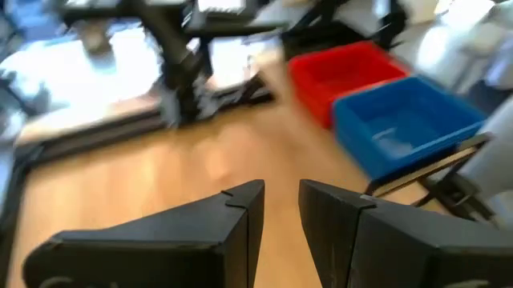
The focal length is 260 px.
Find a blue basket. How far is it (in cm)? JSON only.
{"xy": [401, 121], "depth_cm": 41.9}
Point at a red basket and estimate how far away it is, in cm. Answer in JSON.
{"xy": [339, 71], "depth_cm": 51.6}
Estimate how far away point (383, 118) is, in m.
0.429
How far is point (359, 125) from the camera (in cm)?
33.8
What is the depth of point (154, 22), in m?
0.528
